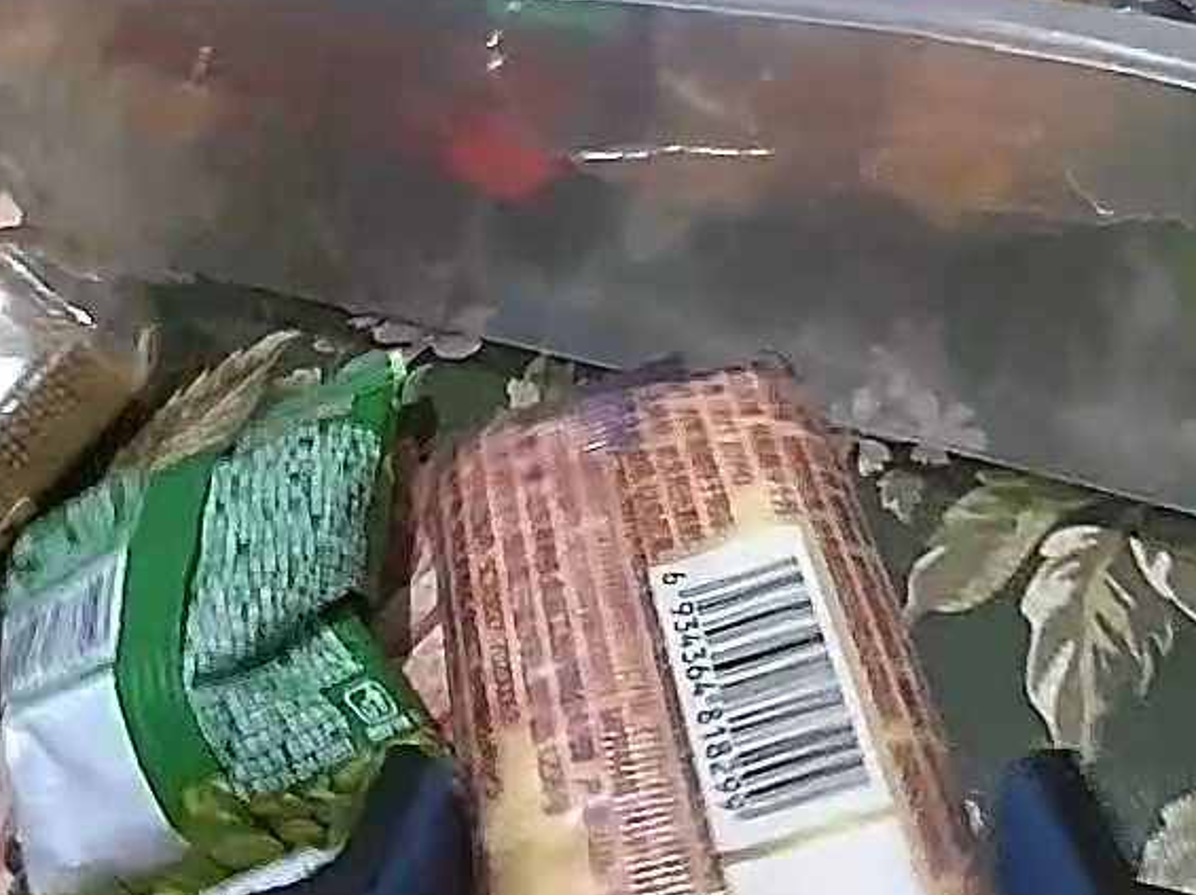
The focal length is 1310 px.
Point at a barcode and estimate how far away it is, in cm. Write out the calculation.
Position in the image: (739, 824)
Endpoints: (679, 709), (845, 657)
Span in the image = sqrt((845 - 679)**2 + (709 - 657)**2) = 174 px
True span ~ 1.4 cm
Distance from the camera = focal length * true span / span in the image = 1310 * 1.4 / 174 = 10.5 cm
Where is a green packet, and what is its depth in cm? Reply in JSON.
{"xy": [210, 633], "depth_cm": 12.2}
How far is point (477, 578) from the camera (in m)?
0.13
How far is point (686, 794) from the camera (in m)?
0.10
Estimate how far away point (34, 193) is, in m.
0.19
